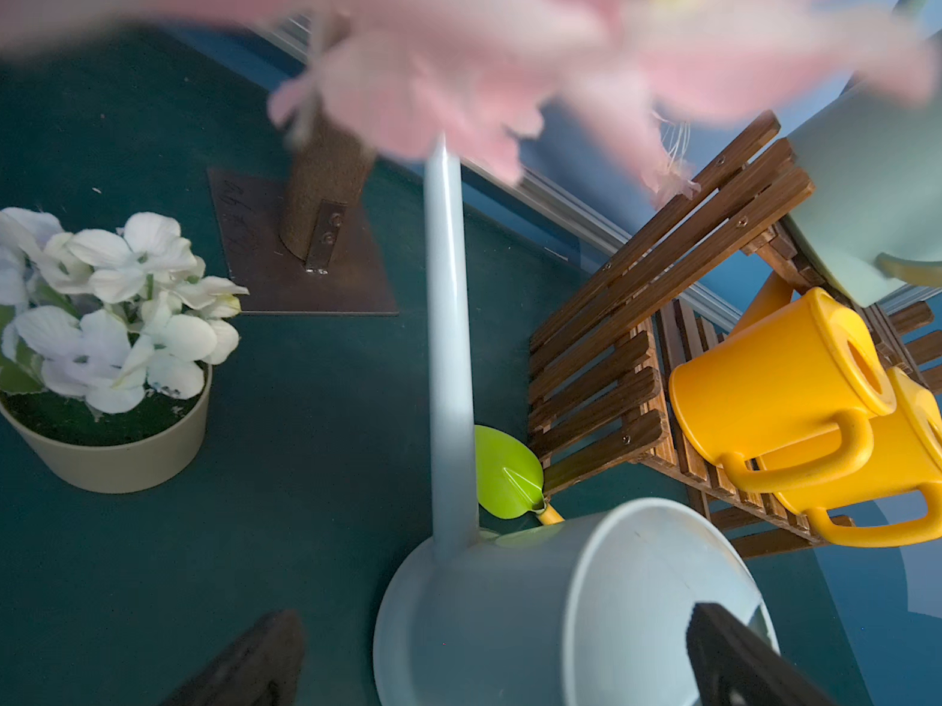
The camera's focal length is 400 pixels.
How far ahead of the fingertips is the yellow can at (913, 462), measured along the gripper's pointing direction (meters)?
0.181m
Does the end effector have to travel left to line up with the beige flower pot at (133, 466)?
yes
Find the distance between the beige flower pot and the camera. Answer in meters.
0.208m
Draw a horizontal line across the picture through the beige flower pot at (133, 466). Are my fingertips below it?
yes
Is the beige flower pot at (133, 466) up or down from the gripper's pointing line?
down
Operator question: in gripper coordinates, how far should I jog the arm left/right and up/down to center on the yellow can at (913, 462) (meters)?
0.317m right; 0.109m down
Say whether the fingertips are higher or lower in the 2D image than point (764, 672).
higher
